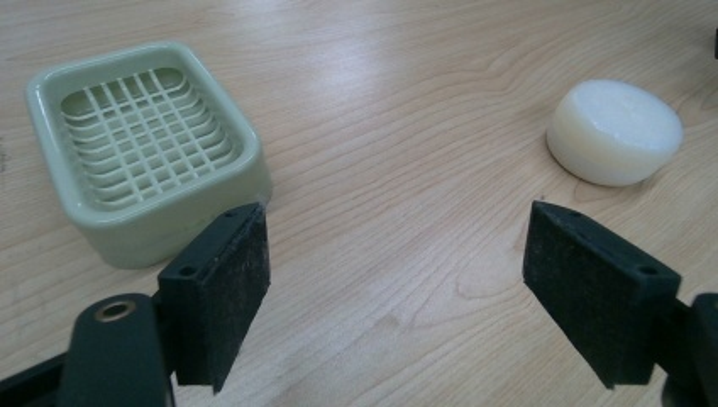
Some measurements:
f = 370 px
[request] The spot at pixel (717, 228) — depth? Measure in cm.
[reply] about 20.6 cm
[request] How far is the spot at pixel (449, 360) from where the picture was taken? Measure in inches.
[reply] about 6.0 in
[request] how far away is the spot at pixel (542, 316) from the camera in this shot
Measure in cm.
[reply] about 16.7 cm
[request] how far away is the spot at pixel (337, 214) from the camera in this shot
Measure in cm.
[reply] about 19.2 cm
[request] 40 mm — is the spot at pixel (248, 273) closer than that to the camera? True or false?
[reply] false
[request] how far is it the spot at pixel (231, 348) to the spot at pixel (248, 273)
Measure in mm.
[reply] about 16 mm
